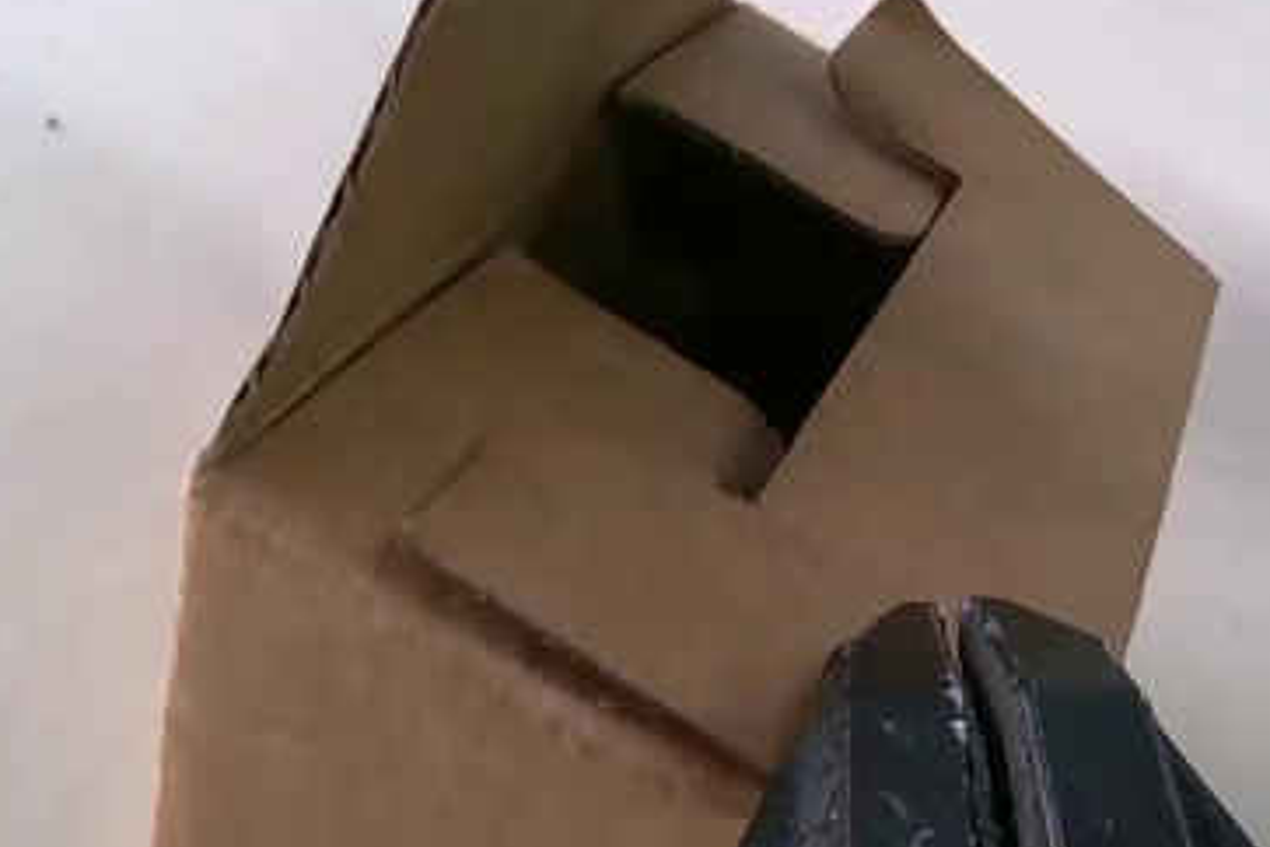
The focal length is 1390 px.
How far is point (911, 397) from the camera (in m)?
0.118
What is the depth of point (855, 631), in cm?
9.8
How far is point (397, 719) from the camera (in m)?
0.098
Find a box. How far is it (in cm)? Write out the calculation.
Position in the image: (561, 449)
Opposite edges: (337, 192), (1128, 628)
Span in pixels = sqrt((1128 - 337)**2 + (628 - 192)**2) = 903 px
True span ~ 7.0 cm
Depth = focal length * true span / span in pixels = 1390 * 7.0 / 903 = 10.8 cm
